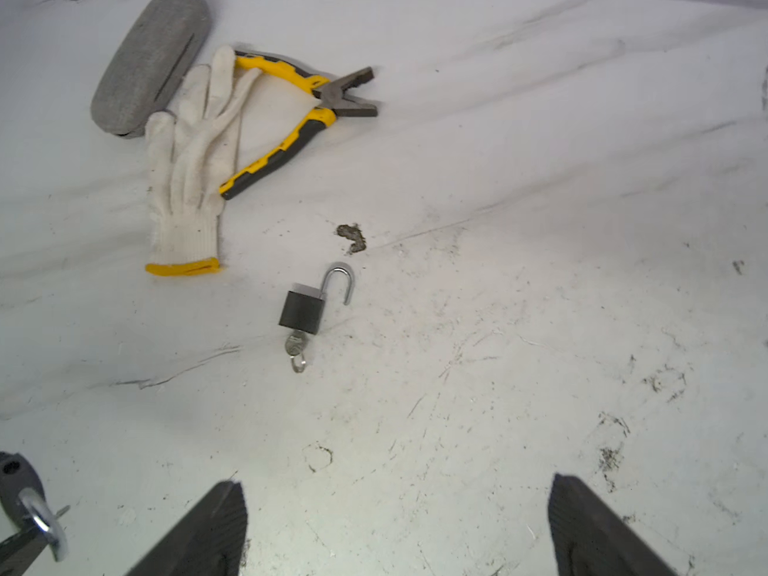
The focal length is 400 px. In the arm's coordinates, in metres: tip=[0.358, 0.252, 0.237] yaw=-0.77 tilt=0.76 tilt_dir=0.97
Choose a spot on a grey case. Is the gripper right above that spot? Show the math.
Grey case: pixel (162, 43)
Going straight down, the gripper lands at: (434, 427)
Error right in the picture ≈ -0.248 m
Error up in the picture ≈ 0.328 m
Picture right, in the arm's axes = (cos(yaw), sin(yaw)) = (cos(-0.77), sin(-0.77)) = (0.718, -0.696)
Picture up, in the arm's axes = (-sin(yaw), cos(yaw)) = (0.696, 0.718)
Move = error right × picture right + error up × picture up = -0.248 × (0.718, -0.696) + 0.328 × (0.696, 0.718) = (0.050, 0.408) m
Target = tip + move = (0.358, 0.252) + (0.050, 0.408) = (0.408, 0.660) m
Distance to move = √(0.050² + 0.408²) = 0.411 m
Lined up (within 0.02 m)? 0.411 ≥ 0.02, so no
